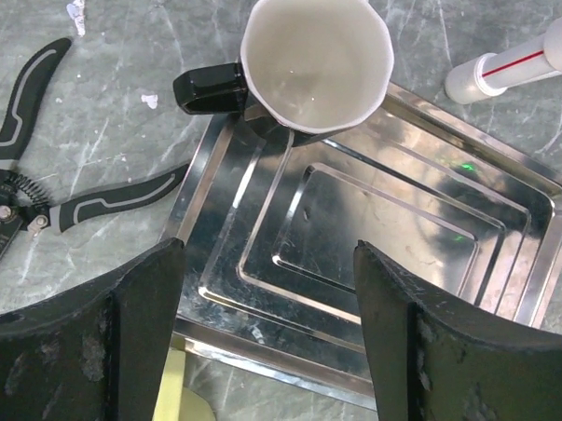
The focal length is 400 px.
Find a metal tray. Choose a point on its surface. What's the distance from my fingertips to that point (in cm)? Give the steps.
Where the fingertips would meet: pixel (267, 247), depth ≈ 14.9 cm
Metal tray: pixel (412, 185), depth ≈ 35.1 cm
Forward = object depth - fingertip depth = 35.1 - 14.9 = 20.2 cm
Right of the fingertips ≈ 11.8 cm
Down from the fingertips ≈ -3.0 cm
Distance = √(forward² + right² + down²) = √(20.2² + 11.8² + (-3.0)²) = 23.6 cm
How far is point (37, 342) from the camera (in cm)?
6.2
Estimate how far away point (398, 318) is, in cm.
9.1
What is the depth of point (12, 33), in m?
0.280
